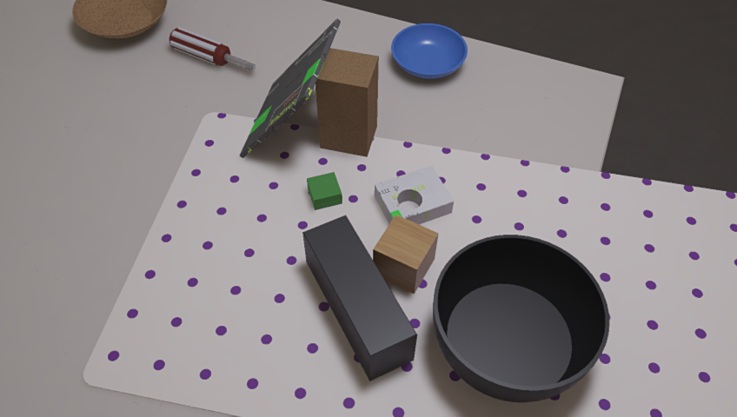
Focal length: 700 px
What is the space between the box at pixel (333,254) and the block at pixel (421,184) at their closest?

4.9 cm

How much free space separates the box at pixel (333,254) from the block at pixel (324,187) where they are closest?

5.0 cm

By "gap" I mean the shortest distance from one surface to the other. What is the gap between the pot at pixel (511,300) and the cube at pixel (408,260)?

2.4 cm

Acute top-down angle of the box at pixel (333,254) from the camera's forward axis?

27 degrees

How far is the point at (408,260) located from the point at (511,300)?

10.6 cm

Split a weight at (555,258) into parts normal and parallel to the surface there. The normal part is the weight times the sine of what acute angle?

4 degrees

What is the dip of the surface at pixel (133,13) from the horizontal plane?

0 degrees

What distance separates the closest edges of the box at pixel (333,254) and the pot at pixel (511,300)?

1.6 cm

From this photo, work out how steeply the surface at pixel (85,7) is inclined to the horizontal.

46 degrees

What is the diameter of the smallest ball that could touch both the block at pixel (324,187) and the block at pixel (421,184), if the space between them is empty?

3.4 cm

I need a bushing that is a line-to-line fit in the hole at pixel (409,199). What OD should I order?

2.5 cm

